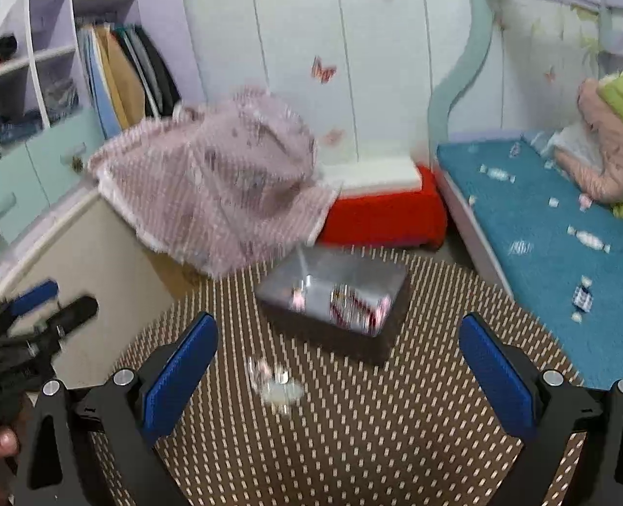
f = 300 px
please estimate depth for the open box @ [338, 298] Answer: It's 37.1cm away.
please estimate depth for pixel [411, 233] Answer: It's 133.9cm away.
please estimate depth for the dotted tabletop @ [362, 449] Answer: It's 22.3cm away.
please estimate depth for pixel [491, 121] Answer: It's 124.5cm away.
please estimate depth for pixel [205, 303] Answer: It's 41.7cm away.
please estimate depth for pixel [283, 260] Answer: It's 35.4cm away.
